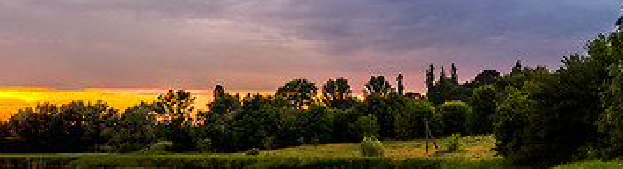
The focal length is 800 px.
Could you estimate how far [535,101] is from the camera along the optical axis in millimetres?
72405

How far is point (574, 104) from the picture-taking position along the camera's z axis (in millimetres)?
69917

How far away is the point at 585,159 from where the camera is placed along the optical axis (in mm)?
65822

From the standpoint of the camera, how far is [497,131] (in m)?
81.7

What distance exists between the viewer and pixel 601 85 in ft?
219
